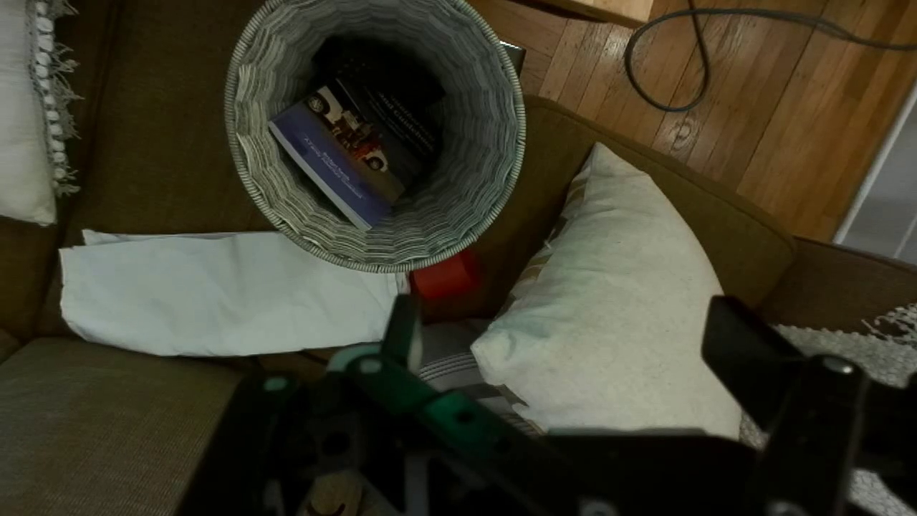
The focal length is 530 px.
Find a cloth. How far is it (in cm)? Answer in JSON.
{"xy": [224, 294], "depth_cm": 77.9}
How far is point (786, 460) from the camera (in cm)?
8.0
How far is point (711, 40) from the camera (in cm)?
126.5
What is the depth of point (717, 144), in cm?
132.9
